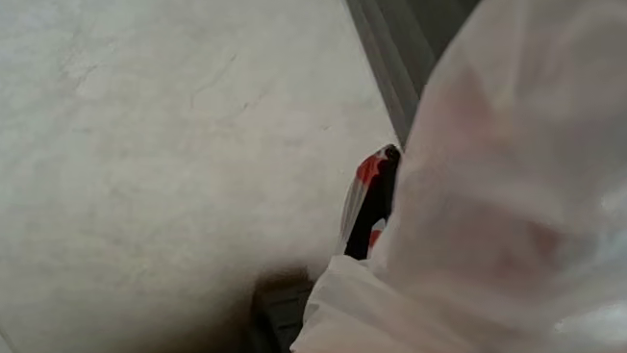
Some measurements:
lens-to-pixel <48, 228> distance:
0.406m.
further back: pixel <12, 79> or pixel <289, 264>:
Pixel <289, 264>.
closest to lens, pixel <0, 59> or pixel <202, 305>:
Pixel <0, 59>.
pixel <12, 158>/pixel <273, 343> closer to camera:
Pixel <12, 158>.
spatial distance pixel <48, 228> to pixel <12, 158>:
0.060m.
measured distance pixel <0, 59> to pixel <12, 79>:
0.012m.
